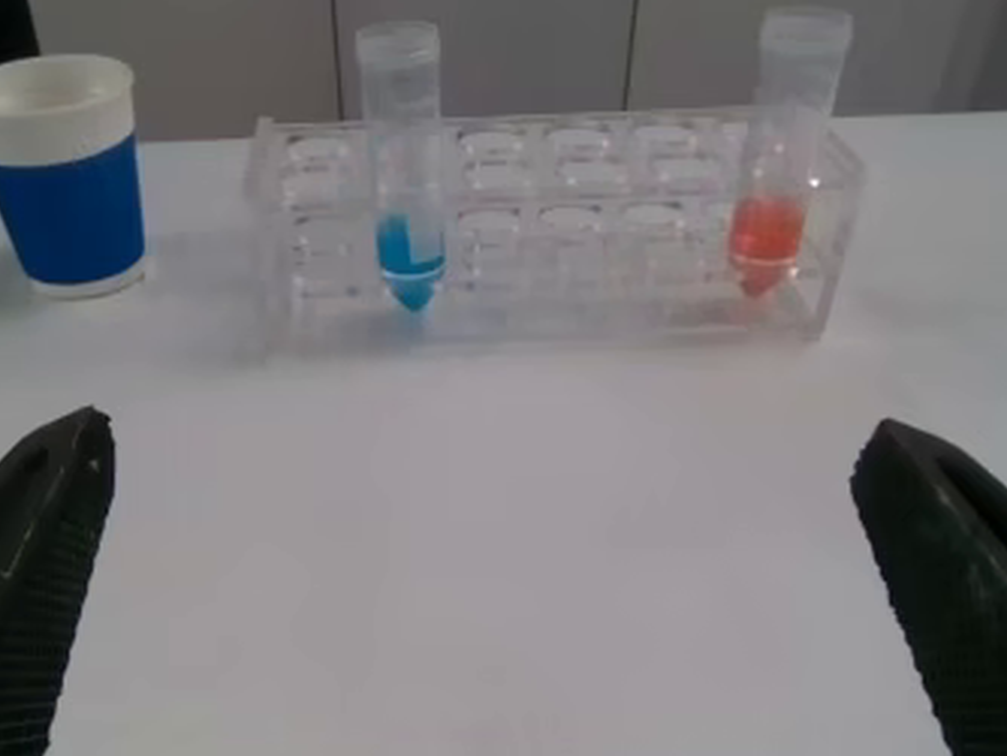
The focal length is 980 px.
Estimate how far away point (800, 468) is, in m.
0.353
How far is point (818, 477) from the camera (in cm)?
35.0
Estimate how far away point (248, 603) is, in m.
0.315
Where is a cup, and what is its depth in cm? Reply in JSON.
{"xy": [43, 188], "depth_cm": 42.2}
